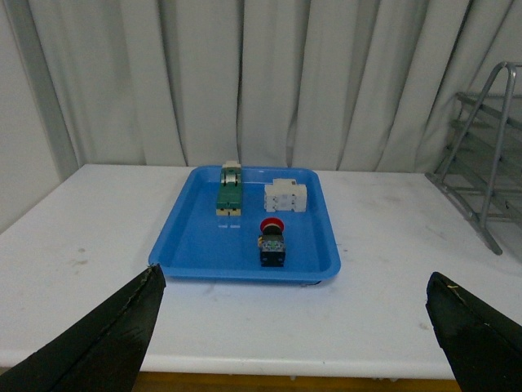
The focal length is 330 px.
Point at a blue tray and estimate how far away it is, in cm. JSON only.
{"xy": [200, 244], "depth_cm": 51.9}
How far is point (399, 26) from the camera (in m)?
0.592
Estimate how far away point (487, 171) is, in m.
0.579
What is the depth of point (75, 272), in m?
0.460
